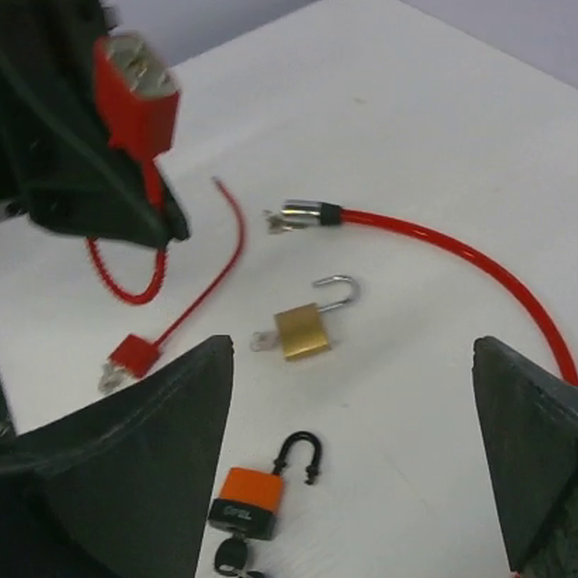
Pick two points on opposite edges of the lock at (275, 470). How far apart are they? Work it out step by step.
Actual size: about 9.0 cm
Endpoints: (229, 532), (305, 431)
Size in pixels = sqrt((305 - 229)^2 + (532 - 431)^2) = 126 px
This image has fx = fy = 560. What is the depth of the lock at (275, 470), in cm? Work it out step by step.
Distance = focal length * actual size / size in pixels = 560 * 9.0 / 126 = 40.0 cm
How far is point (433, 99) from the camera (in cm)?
69.0
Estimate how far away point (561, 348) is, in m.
0.444
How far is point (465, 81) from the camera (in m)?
0.708
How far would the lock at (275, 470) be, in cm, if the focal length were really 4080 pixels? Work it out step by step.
Distance = focal length * actual size / size in pixels = 4080 * 9.0 / 126 = 291.4 cm
